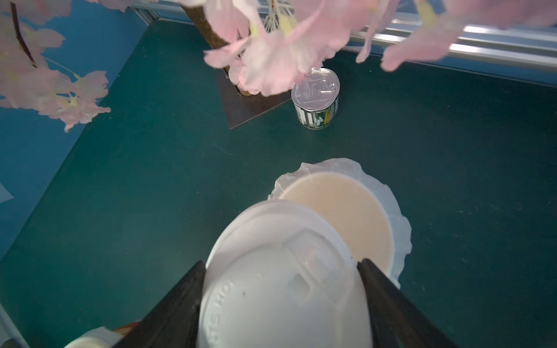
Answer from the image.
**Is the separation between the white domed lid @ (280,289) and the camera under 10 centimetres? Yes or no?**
Yes.

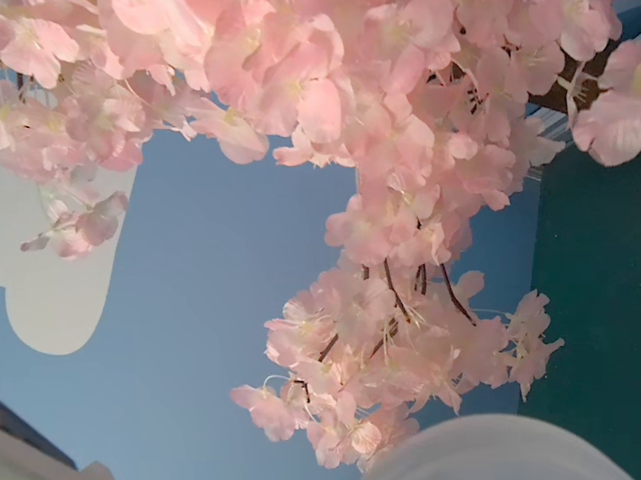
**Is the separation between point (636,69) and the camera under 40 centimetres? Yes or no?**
Yes.

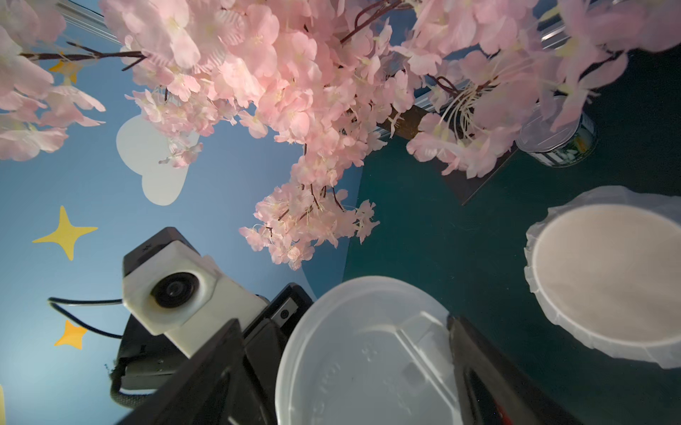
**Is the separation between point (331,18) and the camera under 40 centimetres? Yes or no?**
Yes.

